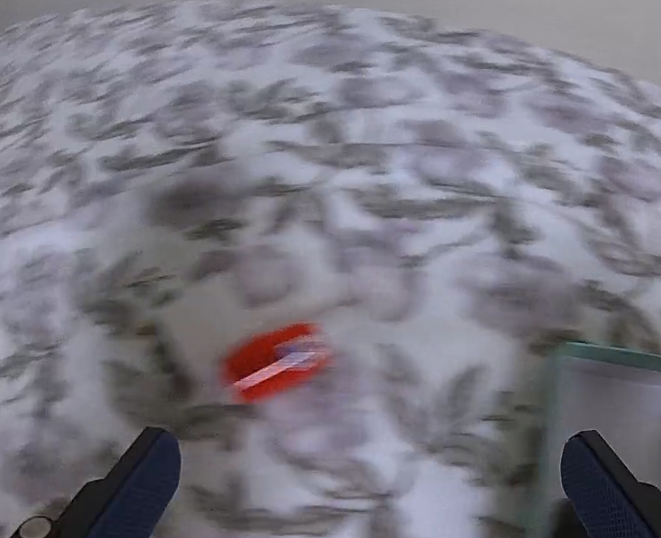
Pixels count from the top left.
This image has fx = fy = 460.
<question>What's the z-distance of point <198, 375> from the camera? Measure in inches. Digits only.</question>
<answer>9.0</answer>
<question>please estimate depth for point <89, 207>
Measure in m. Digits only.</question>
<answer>0.285</answer>
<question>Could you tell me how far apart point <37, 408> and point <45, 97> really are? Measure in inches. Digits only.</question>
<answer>13.1</answer>
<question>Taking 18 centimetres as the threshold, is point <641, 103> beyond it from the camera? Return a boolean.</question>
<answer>True</answer>
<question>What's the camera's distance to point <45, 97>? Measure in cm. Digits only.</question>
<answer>39.0</answer>
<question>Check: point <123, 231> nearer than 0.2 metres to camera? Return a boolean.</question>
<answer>False</answer>
